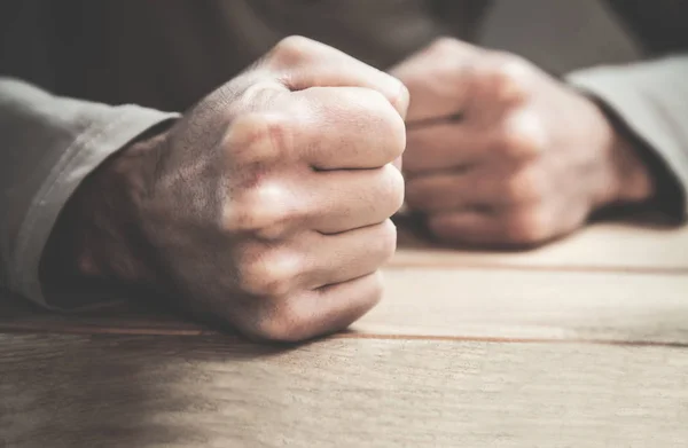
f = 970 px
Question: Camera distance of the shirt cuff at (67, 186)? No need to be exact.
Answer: about 47 centimeters

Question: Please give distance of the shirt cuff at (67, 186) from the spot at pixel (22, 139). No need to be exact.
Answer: about 4 centimeters

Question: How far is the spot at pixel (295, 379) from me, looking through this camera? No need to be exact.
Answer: about 40 centimeters

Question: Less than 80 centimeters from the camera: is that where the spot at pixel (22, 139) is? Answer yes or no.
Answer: yes

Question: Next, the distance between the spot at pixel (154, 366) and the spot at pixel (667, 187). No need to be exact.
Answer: about 43 centimeters

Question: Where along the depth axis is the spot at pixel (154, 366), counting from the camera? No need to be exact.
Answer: about 41 centimeters

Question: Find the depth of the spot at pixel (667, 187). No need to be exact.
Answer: about 69 centimeters

